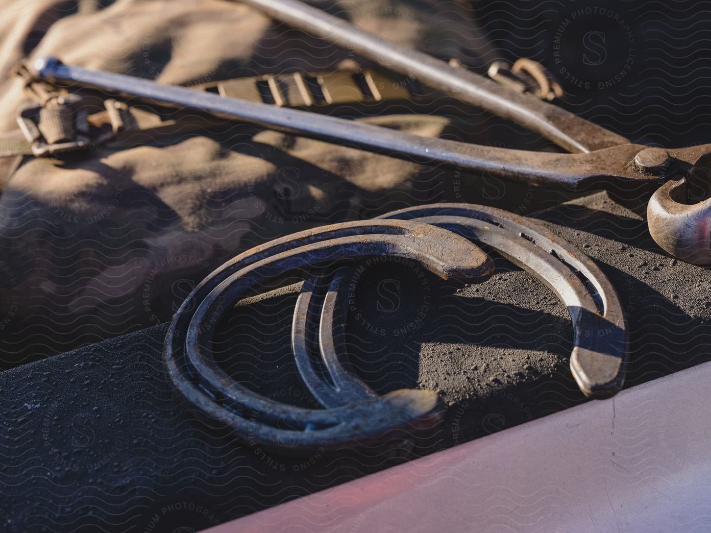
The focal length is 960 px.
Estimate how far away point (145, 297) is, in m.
0.44
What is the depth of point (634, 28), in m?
0.57
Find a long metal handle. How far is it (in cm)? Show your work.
Pixel: (360, 132)
Endpoints: (34, 70), (647, 176)
Span in pixels = √((647 − 34)² + (176 − 70)²) = 622 px
Actual span ≈ 28.4 cm
Distance = focal length × actual span / span in pixels = 960 × 28.4 / 622 = 43.8 cm
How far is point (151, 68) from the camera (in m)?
0.51
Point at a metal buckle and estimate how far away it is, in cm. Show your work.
Pixel: (55, 126)
Endpoints: (19, 127), (88, 123)
Span in pixels = √((88 − 19)² + (127 − 123)²) = 69 px
Actual span ≈ 3.4 cm
Distance = focal length × actual span / span in pixels = 960 × 3.4 / 69 = 47.3 cm
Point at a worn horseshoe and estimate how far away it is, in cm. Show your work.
Pixel: (283, 262)
Endpoints: (188, 400), (476, 246)
Span in pixels = √((476 − 188)² + (400 − 246)²) = 327 px
Actual span ≈ 12.7 cm
Distance = focal length × actual span / span in pixels = 960 × 12.7 / 327 = 37.3 cm
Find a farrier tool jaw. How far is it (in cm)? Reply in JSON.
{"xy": [707, 200], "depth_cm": 37.8}
